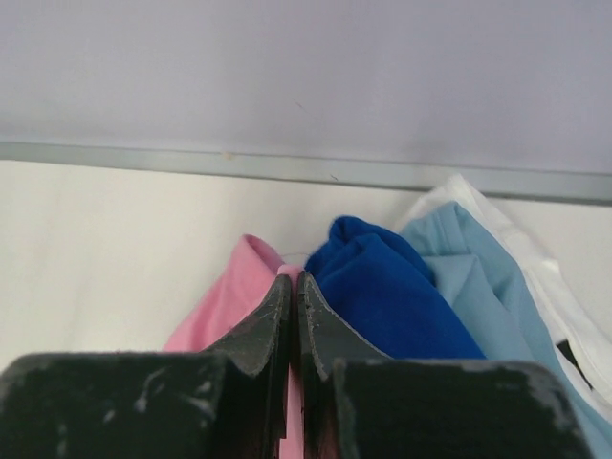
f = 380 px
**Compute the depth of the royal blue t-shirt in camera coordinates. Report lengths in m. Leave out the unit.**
0.178

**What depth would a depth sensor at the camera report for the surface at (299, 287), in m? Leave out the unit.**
0.127

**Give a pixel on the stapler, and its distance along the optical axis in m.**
Not visible.

